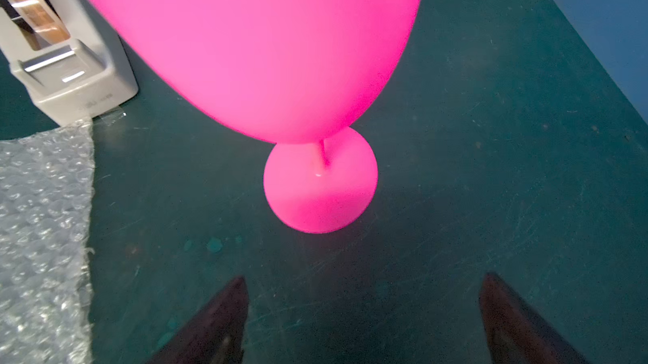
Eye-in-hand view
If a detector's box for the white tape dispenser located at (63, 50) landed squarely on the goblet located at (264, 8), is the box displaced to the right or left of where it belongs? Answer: right
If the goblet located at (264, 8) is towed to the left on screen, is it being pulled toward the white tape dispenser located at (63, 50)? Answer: yes
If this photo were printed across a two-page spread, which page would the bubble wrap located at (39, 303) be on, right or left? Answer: left
